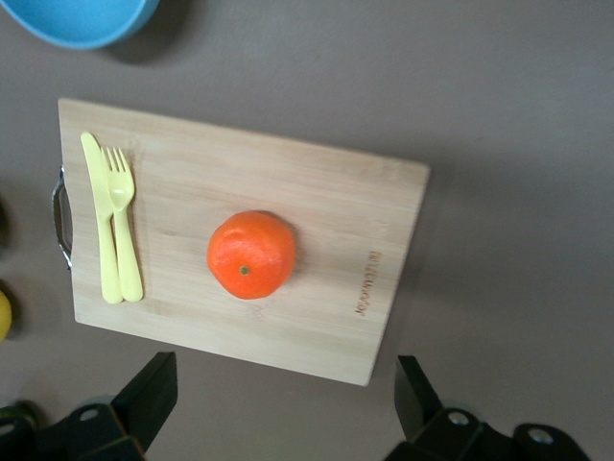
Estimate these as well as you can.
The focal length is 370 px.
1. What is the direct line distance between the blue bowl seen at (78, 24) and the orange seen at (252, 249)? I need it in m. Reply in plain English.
The segment joining the blue bowl seen at (78, 24) and the orange seen at (252, 249) has a length of 0.222 metres.
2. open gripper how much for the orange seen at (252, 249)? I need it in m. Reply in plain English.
The real-world width of the orange seen at (252, 249) is close to 0.075 metres.
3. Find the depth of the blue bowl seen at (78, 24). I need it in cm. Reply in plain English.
Measured from the camera, the blue bowl seen at (78, 24) is 28.8 centimetres away.
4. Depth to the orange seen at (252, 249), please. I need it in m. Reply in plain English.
The z-distance from the camera to the orange seen at (252, 249) is 0.302 metres.
